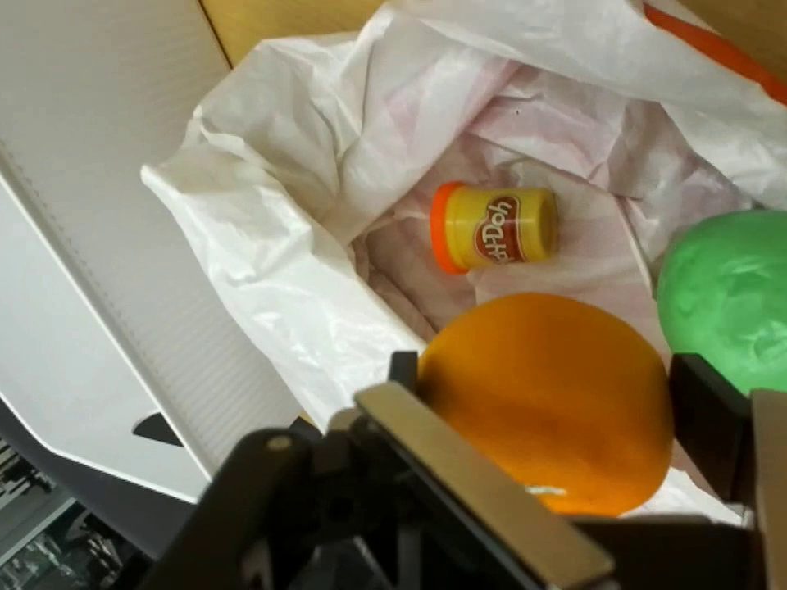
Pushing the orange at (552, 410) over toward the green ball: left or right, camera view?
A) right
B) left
A
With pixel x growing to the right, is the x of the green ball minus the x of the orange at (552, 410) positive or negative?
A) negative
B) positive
B
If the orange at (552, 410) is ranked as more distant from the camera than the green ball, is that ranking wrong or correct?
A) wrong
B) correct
A
